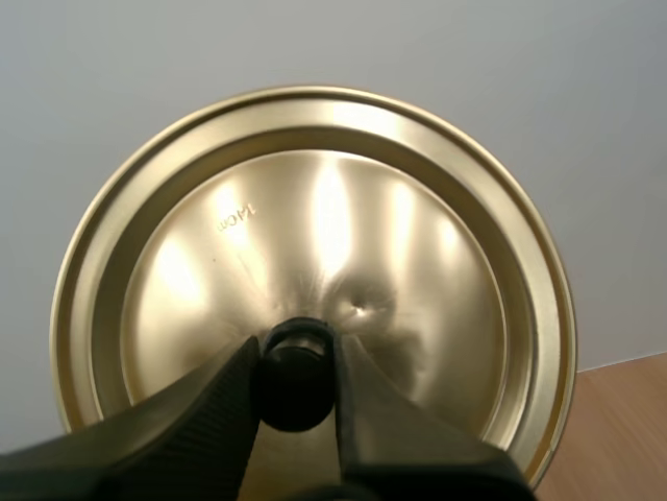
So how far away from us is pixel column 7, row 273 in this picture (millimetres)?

320 millimetres

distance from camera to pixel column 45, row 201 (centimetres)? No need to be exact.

29 centimetres

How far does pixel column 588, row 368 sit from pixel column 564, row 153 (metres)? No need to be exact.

0.32 metres

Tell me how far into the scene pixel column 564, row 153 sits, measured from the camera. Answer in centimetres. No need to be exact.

31 centimetres

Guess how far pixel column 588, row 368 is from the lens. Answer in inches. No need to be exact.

20 inches

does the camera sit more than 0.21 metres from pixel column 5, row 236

yes

